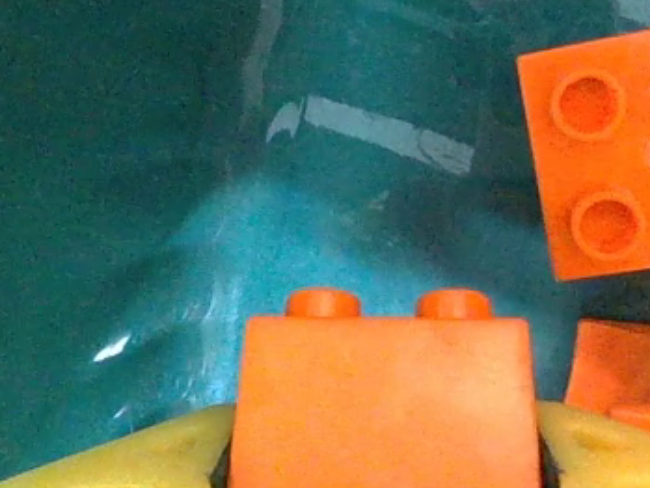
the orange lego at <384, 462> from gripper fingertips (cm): 2.2
